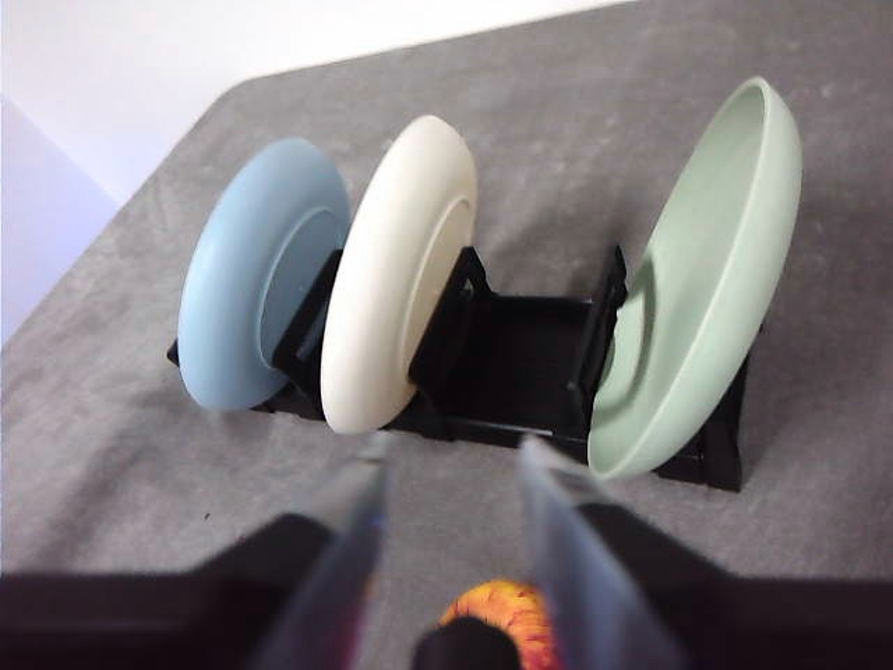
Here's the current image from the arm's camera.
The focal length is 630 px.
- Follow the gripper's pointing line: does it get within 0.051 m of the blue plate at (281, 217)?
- no
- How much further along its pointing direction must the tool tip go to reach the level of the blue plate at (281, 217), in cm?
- 27.7 cm
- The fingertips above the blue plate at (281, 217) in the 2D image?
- no
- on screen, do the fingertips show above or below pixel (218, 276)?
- below
